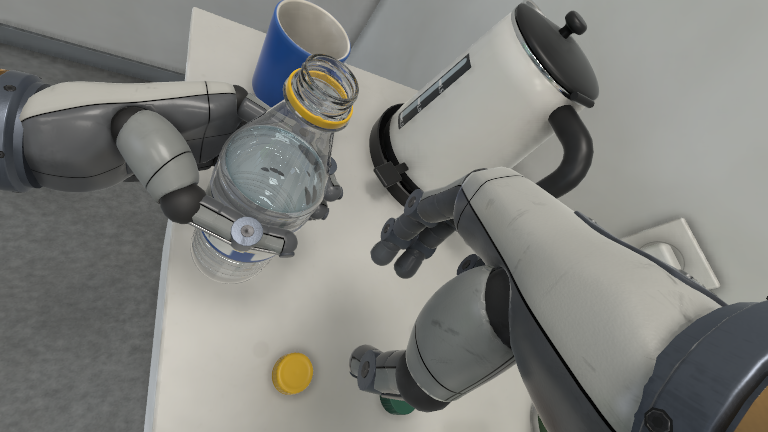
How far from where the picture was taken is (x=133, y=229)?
1017 mm

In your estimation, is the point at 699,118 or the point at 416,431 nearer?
the point at 416,431

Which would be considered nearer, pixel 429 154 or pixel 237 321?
pixel 237 321

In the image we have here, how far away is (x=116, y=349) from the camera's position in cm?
88.7

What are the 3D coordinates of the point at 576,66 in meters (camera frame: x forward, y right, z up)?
(0.319, 0.177, 0.137)

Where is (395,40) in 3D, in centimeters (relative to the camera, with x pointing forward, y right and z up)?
(100.3, 3.3, 50.6)

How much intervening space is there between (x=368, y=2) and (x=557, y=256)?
1.23 meters

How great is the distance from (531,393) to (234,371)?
0.828 ft

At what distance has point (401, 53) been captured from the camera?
97.0 centimetres

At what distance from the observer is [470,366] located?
9.8 cm

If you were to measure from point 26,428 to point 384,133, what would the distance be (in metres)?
1.01

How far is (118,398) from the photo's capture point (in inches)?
33.50

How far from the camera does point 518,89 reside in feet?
1.04

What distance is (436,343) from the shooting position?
102 mm

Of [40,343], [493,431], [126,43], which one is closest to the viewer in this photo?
[493,431]

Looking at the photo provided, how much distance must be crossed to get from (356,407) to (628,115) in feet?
1.65

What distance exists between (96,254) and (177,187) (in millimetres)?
1033

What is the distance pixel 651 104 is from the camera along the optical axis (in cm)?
45.5

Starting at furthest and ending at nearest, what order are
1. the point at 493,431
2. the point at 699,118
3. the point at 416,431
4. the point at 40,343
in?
the point at 40,343, the point at 699,118, the point at 493,431, the point at 416,431

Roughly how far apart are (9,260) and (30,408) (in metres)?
0.35

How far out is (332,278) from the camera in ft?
1.14

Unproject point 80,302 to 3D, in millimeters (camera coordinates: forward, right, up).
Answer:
(887, -774, -221)

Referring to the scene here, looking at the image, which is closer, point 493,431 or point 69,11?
point 493,431
